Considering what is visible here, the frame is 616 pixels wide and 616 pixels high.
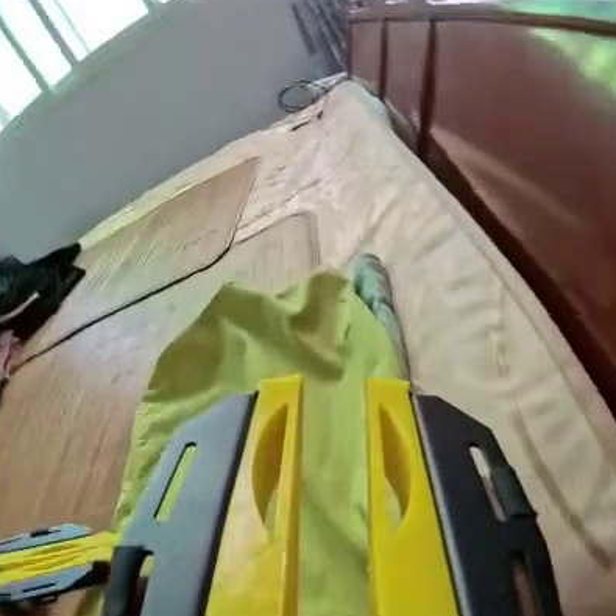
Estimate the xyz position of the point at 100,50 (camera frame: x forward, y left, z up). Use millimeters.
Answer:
(2056, 1112, 1428)

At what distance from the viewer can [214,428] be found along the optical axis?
9.6cm

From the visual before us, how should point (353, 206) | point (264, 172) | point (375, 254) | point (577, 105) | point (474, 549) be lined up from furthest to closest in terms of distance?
point (264, 172) → point (353, 206) → point (375, 254) → point (577, 105) → point (474, 549)

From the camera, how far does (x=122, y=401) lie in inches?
24.36

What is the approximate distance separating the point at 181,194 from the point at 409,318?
4.069ft

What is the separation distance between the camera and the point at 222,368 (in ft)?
1.508

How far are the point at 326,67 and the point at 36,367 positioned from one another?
1.813 meters

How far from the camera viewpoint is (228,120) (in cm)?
217.7

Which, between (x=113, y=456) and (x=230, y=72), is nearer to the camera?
(x=113, y=456)

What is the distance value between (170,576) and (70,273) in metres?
1.470

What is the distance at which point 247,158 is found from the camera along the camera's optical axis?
1394 mm

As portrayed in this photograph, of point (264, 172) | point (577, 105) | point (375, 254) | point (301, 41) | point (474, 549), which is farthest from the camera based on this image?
point (301, 41)

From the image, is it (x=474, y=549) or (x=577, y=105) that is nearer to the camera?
(x=474, y=549)

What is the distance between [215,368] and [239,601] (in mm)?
415

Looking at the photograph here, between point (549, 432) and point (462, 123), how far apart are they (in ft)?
1.240

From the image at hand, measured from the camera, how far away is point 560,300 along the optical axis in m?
0.300

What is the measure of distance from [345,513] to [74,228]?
8.779 ft

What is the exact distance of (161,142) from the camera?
2.230 metres

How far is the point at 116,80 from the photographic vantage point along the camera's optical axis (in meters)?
2.108

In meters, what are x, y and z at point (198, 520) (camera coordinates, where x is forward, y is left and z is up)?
(0.073, 0.021, -0.038)

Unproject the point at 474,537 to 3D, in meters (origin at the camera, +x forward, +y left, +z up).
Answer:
(0.066, -0.030, -0.040)

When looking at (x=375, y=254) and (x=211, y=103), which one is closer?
(x=375, y=254)

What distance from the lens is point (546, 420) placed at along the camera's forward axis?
22.2cm
